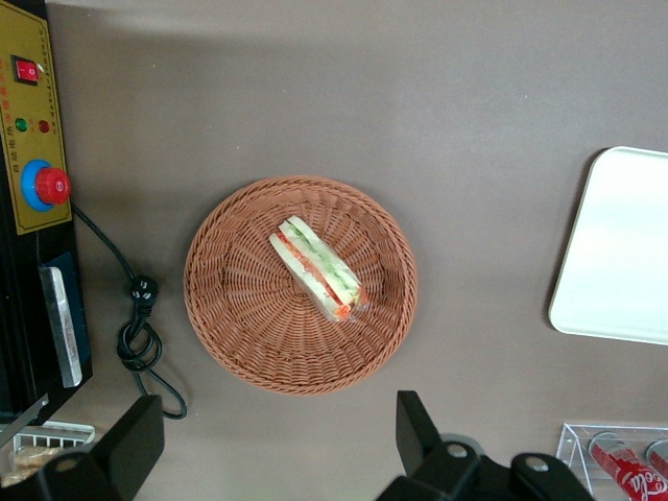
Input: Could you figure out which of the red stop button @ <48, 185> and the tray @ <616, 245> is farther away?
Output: Probably the tray.
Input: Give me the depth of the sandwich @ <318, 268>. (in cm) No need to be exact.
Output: I'd say 46 centimetres.
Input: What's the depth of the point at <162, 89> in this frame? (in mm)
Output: 496 millimetres.
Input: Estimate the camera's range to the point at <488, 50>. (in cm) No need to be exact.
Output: Its depth is about 50 centimetres.
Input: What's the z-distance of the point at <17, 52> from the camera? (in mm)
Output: It's 416 millimetres away.
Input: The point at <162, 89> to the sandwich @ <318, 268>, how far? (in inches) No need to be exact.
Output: About 12 inches, straight-line.
